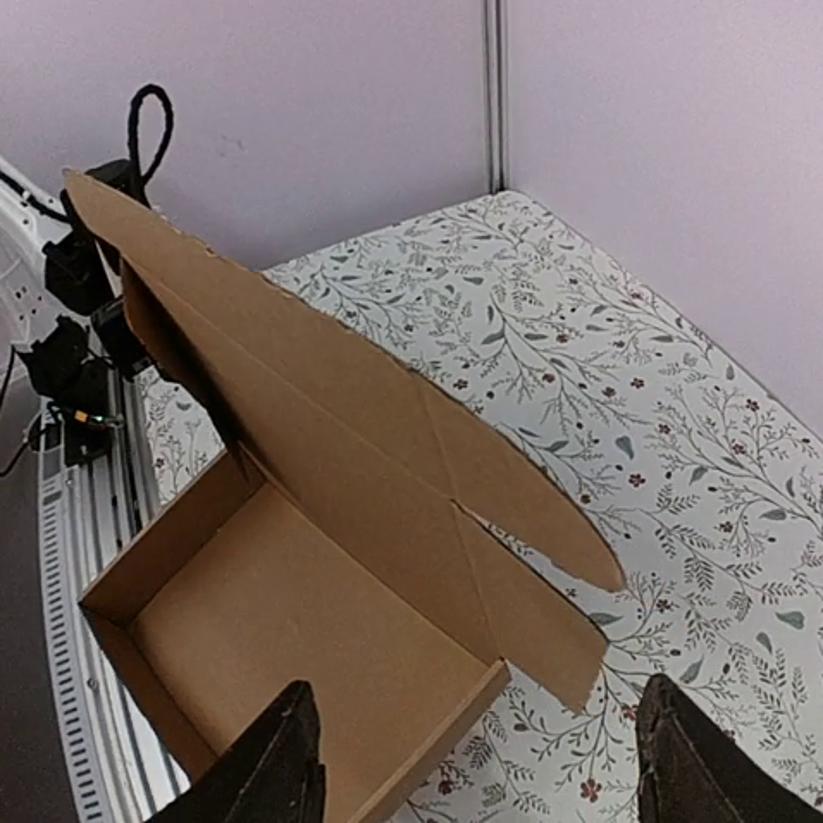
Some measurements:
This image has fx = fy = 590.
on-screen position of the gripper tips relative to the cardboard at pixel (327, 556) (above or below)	Below.
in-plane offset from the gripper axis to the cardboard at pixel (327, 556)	10.6 centimetres to the left / 18.9 centimetres down.
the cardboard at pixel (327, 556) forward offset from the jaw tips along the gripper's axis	27.1 centimetres.
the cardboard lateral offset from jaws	10.6 centimetres to the left.
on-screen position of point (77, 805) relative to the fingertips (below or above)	Below.
